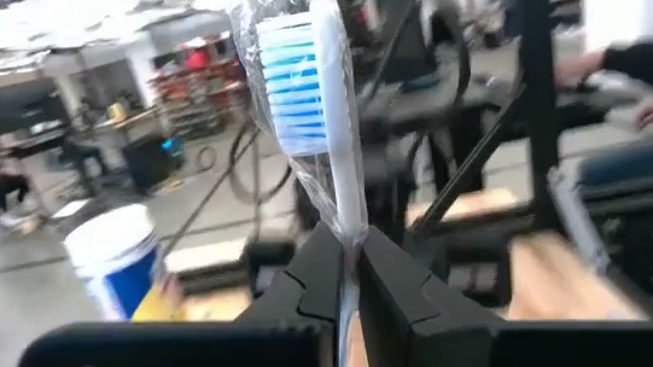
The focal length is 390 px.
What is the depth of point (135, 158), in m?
3.67
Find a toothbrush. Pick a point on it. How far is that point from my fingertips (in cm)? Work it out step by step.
Where the fingertips would meet: at (345, 241), depth: about 11.0 cm
Toothbrush: at (302, 36), depth: about 8.8 cm
Forward = object depth - fingertip depth = 8.8 - 11.0 = -2.2 cm
Right of the fingertips: about -1.2 cm
Down from the fingertips: about -5.0 cm
Total distance = sqrt(forward^2 + right^2 + down^2) = sqrt((-2.2)^2 + (-1.2)^2 + (-5.0)^2) = 5.6 cm
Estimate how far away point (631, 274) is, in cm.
60.4
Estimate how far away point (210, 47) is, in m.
4.52
